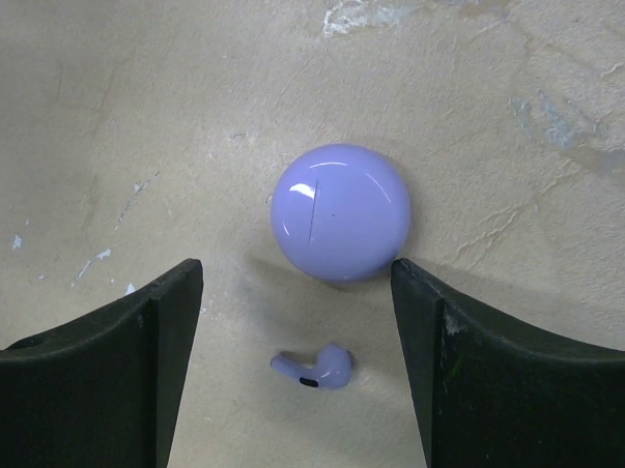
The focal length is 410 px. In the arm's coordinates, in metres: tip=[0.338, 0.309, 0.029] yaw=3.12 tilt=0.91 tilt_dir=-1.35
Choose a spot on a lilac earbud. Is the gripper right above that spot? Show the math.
Lilac earbud: pixel (331, 372)
Going straight down, the gripper lands at: (297, 268)
Error right in the image ≈ 0.011 m
Error up in the image ≈ -0.041 m
Image right, in the arm's axes = (cos(yaw), sin(yaw)) = (cos(3.12), sin(3.12)) = (-1.000, 0.022)
Image up, in the arm's axes = (-sin(yaw), cos(yaw)) = (-0.022, -1.000)
Move = error right × image right + error up × image up = 0.011 × (-1.000, 0.022) + (-0.041) × (-0.022, -1.000) = (-0.010, 0.041) m
New position = tip + move = (0.338, 0.309) + (-0.010, 0.041) = (0.328, 0.350) m
Length of the move = √((-0.010)² + 0.041²) = 0.042 m
Lined up (within 0.02 m)? 0.042 ≥ 0.02, so no
